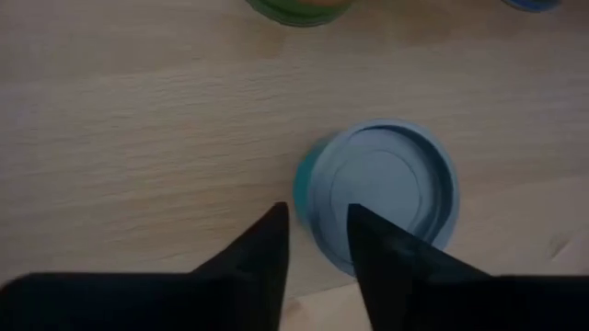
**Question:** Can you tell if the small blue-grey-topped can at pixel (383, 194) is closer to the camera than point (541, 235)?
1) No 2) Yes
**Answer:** 2

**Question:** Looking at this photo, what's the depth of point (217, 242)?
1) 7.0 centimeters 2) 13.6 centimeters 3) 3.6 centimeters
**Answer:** 2

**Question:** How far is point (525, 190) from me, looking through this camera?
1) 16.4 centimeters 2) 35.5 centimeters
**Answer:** 1

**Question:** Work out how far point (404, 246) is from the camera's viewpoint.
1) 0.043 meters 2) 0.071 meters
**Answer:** 2

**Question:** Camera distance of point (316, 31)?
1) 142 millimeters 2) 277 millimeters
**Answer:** 1

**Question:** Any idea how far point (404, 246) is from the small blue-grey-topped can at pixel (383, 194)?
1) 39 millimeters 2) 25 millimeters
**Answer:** 1

